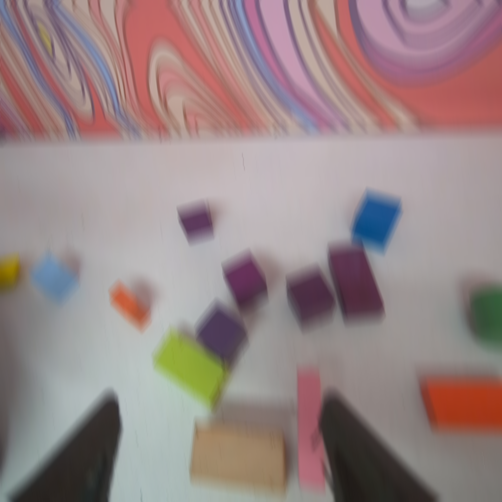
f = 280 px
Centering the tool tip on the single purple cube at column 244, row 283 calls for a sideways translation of 20 mm to the right.
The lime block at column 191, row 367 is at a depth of 231 mm.
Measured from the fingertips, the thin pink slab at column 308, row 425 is 118 mm away.
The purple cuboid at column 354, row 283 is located 184 mm from the end effector's fingertips.
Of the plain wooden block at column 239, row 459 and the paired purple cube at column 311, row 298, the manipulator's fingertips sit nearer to the plain wooden block.
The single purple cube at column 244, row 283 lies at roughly 246 mm from the camera.
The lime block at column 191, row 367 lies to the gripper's left.
